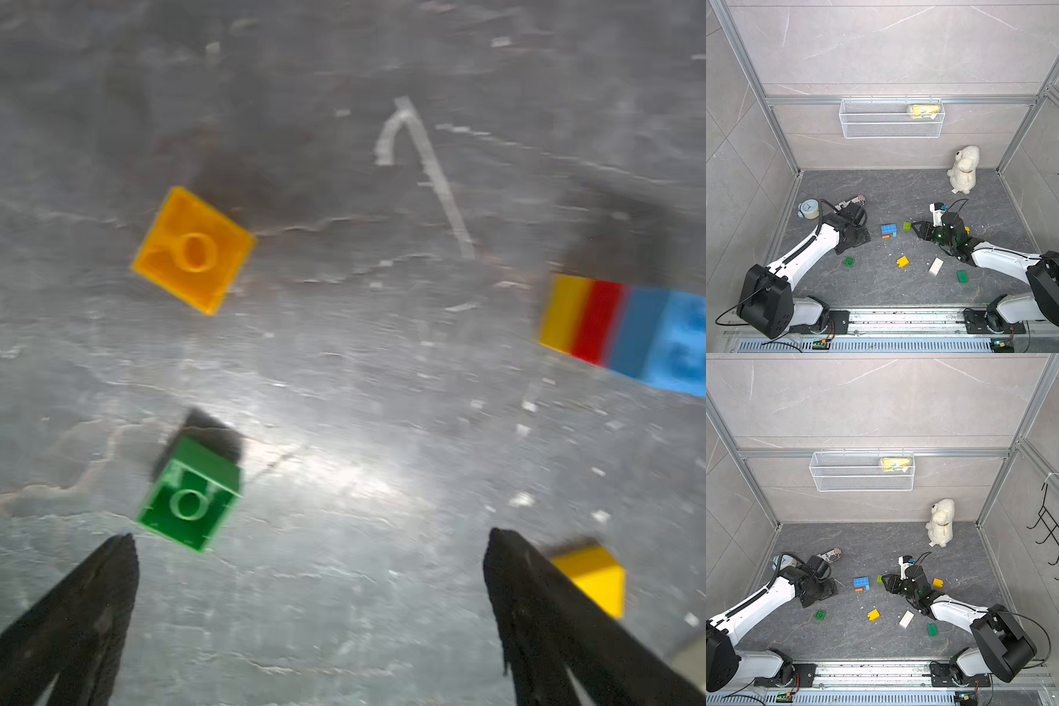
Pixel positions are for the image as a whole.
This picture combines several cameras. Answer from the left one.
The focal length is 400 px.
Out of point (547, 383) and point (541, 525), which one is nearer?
point (547, 383)

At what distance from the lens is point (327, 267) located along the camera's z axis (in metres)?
0.171

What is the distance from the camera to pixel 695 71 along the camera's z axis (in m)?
0.188

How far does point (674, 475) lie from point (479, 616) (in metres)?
0.133

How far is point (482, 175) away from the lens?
6.96 inches

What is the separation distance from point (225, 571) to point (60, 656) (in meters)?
0.140

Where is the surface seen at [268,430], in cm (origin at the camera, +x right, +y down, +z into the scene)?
(-4.0, 3.4, 18.2)

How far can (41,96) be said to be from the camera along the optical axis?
13.0cm

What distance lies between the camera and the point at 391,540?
8.37 inches

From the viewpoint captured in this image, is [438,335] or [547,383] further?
[547,383]

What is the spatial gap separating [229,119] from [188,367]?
0.096 meters

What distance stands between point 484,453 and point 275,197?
156mm

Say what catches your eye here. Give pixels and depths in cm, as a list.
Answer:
- orange brick [192,249]: 13.6 cm

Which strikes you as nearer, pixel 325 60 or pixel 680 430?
pixel 325 60

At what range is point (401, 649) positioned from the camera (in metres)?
0.233

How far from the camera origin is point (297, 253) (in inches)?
6.53

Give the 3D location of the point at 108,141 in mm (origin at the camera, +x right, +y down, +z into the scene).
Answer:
(-93, -76, 139)

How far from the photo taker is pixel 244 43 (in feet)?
0.466
